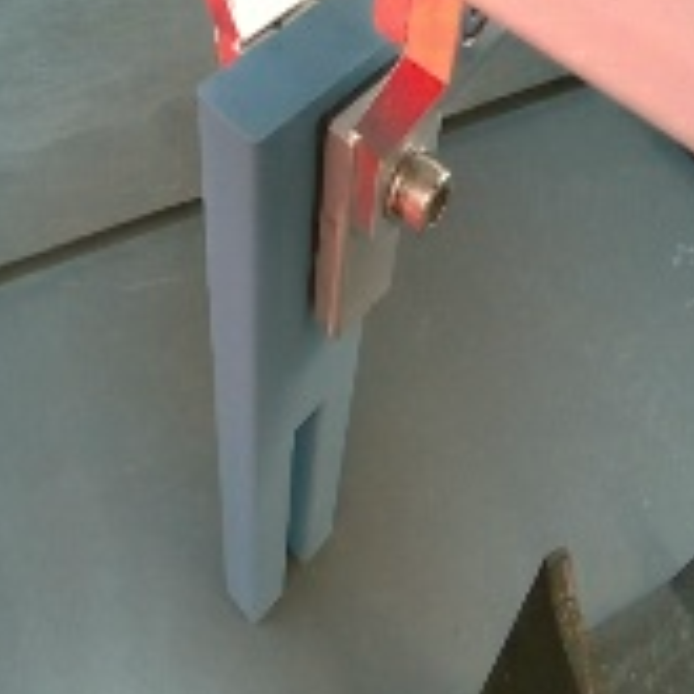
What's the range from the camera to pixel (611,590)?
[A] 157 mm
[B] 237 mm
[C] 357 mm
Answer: B
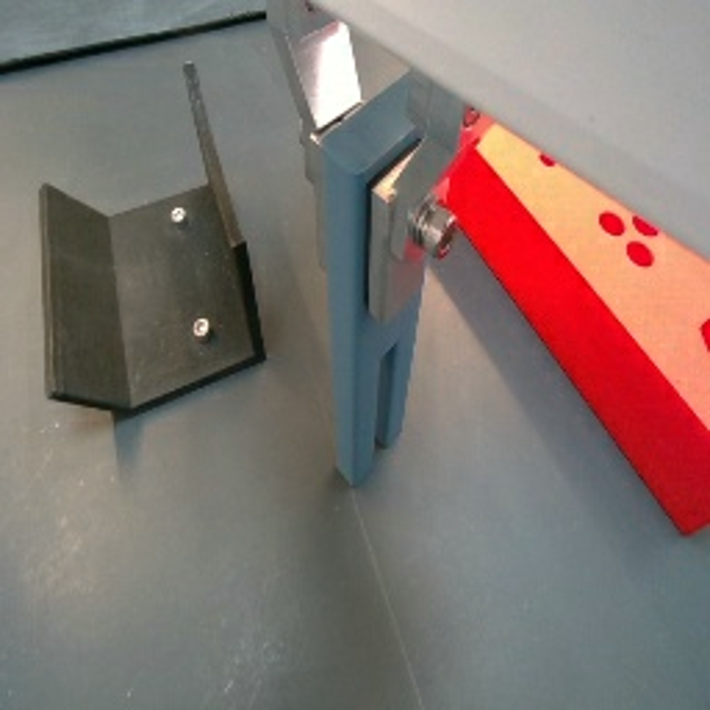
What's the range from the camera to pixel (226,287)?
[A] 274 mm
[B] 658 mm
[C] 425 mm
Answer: A
